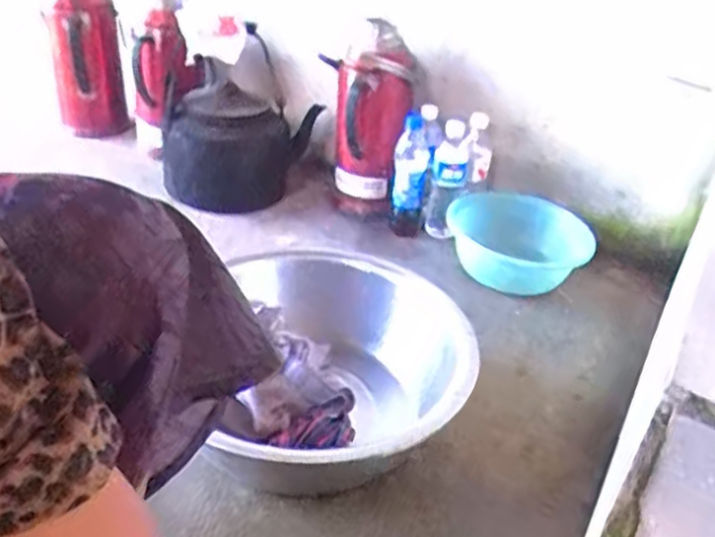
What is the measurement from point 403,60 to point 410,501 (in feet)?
2.595

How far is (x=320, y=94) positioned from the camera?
4.879 feet

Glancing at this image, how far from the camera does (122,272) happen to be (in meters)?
0.367

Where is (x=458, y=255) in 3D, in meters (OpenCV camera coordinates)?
(0.187, -0.025, 1.293)

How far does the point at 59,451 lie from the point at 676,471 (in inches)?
15.88

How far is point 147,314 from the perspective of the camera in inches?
14.68

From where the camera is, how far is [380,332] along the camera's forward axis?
105.3 cm

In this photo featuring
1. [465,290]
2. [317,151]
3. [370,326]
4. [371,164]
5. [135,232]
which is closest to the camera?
[135,232]

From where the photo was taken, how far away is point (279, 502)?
802 millimetres

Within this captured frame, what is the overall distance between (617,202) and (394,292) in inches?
22.91

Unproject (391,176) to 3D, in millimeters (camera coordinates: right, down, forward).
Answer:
(65, -179, 1357)

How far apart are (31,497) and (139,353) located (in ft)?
0.298

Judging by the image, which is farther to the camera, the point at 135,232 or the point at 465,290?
the point at 465,290

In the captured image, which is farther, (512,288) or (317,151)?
(317,151)

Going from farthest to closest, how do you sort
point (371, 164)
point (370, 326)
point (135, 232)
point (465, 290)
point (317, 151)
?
point (317, 151) → point (371, 164) → point (465, 290) → point (370, 326) → point (135, 232)

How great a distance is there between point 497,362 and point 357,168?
50.2 centimetres

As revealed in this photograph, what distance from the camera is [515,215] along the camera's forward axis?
1332 mm

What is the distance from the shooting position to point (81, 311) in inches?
14.74

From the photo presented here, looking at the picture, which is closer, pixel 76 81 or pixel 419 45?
pixel 419 45

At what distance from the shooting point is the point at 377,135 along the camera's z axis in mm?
1342

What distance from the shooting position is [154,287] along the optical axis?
37.3 centimetres

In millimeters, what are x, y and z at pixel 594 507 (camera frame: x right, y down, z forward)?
(283, 286, 826)

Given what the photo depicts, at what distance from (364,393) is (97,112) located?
1.087m
